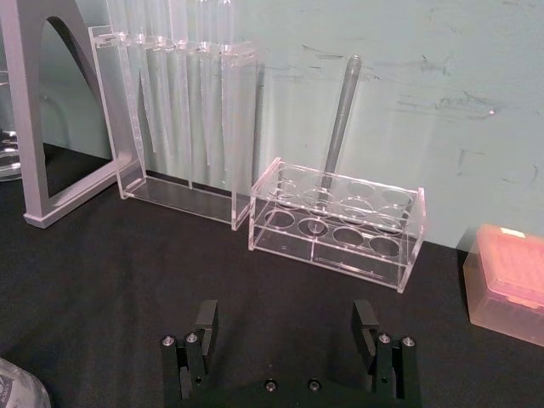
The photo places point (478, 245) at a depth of 31.5 cm.
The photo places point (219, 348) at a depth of 25.1 cm.
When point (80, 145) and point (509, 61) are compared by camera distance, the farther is point (80, 145).
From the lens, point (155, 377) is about 22.9 cm away.
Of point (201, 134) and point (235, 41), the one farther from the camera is point (201, 134).
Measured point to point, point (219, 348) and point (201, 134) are 25.4 cm apart.
